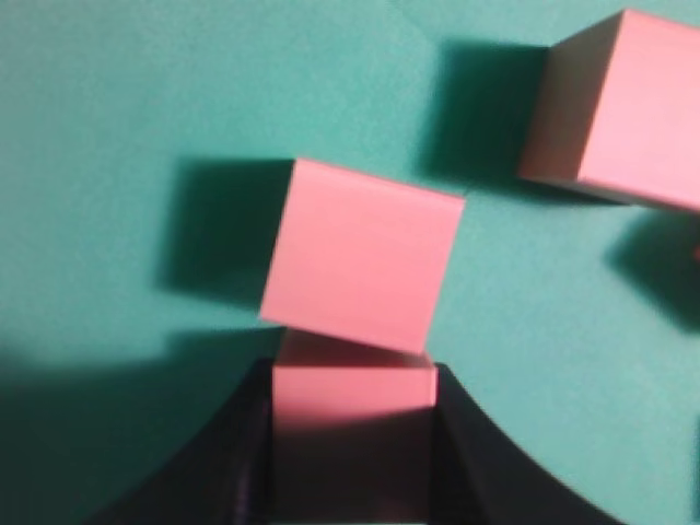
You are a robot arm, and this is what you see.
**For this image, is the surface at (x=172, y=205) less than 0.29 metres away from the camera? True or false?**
True

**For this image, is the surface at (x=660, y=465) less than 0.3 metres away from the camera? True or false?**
True

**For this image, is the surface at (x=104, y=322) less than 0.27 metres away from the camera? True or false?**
True

